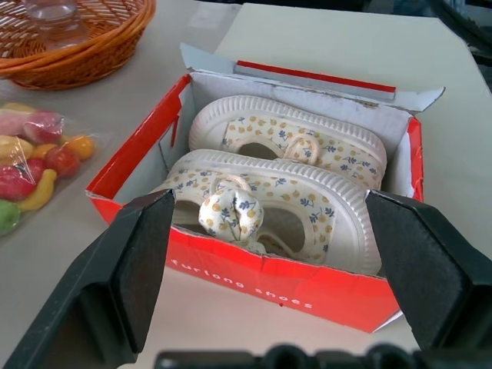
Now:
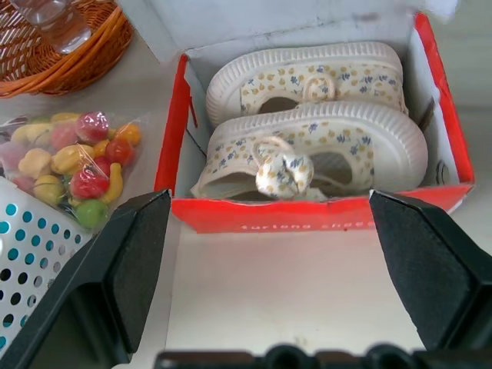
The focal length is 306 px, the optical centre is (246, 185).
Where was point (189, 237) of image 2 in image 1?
hidden
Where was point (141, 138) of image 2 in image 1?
[92, 154]
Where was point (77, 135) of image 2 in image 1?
[22, 129]
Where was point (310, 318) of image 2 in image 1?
out of view
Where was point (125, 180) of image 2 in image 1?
[57, 191]
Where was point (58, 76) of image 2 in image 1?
[30, 67]
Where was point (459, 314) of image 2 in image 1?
on the gripper
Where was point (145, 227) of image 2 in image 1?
on the gripper
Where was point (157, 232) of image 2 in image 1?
on the gripper
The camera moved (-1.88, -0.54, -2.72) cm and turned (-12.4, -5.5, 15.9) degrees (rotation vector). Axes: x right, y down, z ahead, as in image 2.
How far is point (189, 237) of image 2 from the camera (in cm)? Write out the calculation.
In image 1: hidden, so can't triangulate
Estimated depth ≈ 25.4 cm
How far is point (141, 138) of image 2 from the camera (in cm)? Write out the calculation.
In image 1: (92, 154)
Lens distortion: small
Without the rotation = (92, 154) rotated by (12.4, 5.5, -15.9) degrees = (111, 128)
Shift in x = 111 − 141 = -30 px
Pixels from centre = 111 − 246 = -135 px
Depth = (focal length × move right − pixels from centre × move ahead) ÷ shift = (306 × (-1.88) − (-135) × (-2.72)) ÷ (-30) = (-575.28 − 367.2) ÷ (-30) = -942.48 ÷ (-30) = 31.4 cm
